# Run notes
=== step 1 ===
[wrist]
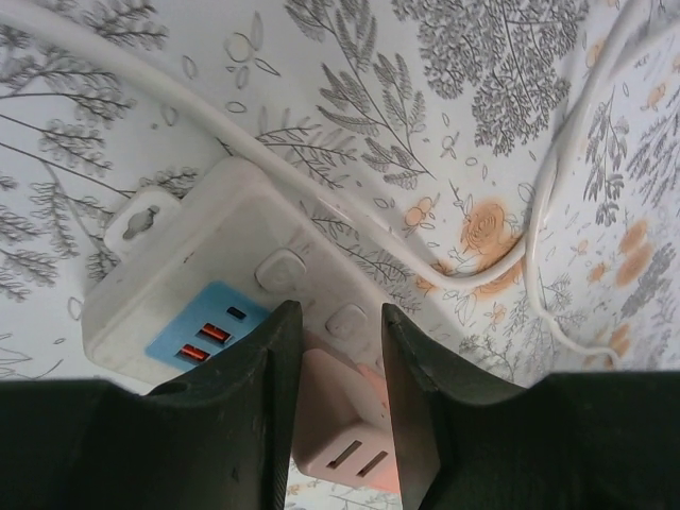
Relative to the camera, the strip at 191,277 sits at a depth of thirteen centimetres.
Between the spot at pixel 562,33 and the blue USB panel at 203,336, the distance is twenty centimetres.
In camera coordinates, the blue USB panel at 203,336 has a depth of fourteen centimetres.
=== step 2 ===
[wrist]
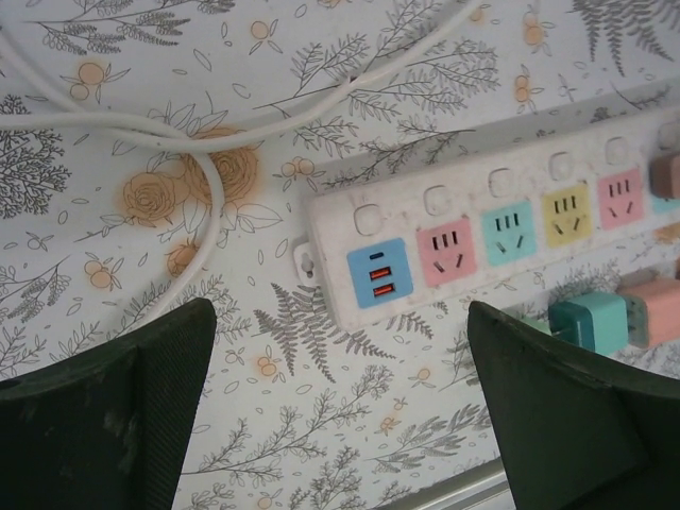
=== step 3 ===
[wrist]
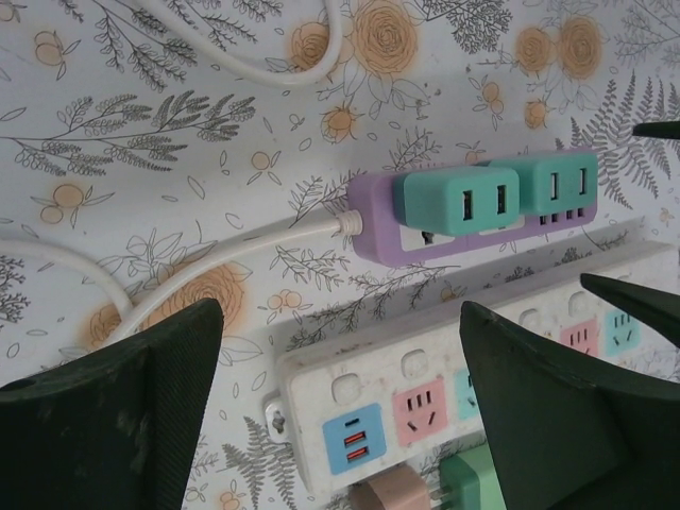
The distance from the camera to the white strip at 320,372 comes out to twenty-one centimetres.
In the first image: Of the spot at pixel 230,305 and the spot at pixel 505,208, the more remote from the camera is the spot at pixel 505,208.
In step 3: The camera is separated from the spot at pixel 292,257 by twenty-three centimetres.
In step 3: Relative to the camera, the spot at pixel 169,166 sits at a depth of twenty centimetres.
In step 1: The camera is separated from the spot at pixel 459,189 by twenty centimetres.
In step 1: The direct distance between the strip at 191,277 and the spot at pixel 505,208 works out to seventeen centimetres.
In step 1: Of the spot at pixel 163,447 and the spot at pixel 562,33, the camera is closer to the spot at pixel 163,447.
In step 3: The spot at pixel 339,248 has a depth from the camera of twenty-four centimetres.
